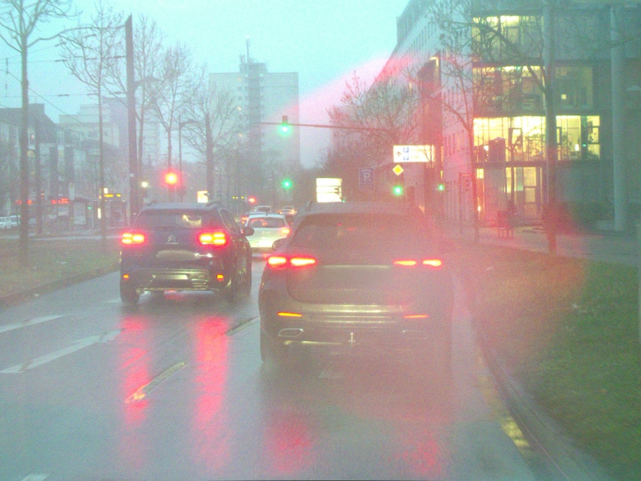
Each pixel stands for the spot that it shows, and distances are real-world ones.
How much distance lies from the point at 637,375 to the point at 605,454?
2.87 metres

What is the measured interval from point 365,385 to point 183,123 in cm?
5828

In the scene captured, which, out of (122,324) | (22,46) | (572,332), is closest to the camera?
(572,332)

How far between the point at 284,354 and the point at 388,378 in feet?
3.16

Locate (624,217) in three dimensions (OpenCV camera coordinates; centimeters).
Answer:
(1465, -107, 6614)

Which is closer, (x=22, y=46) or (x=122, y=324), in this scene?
(x=122, y=324)

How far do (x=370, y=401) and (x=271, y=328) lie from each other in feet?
3.61

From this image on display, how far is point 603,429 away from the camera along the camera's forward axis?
27.7 feet

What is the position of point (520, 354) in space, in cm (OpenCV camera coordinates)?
(183, 104, 1259)

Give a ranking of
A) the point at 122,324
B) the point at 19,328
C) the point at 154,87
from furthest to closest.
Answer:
the point at 154,87 → the point at 122,324 → the point at 19,328

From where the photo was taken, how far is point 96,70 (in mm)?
43972

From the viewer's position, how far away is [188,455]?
12.1 metres

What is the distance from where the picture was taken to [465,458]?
12.2 m

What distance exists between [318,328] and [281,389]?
2.09ft

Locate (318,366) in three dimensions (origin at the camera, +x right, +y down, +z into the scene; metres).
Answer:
(-0.02, 1.11, 12.24)

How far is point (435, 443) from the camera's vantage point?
1216 cm

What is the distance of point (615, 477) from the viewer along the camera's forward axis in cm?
729

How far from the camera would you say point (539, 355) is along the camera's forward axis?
12.6 m

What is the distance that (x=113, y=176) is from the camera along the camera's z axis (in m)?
43.4

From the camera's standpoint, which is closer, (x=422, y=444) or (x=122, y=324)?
(x=422, y=444)

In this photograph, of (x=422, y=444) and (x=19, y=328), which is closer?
(x=422, y=444)

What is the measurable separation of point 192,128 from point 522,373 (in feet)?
192

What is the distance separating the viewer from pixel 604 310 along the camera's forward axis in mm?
16441
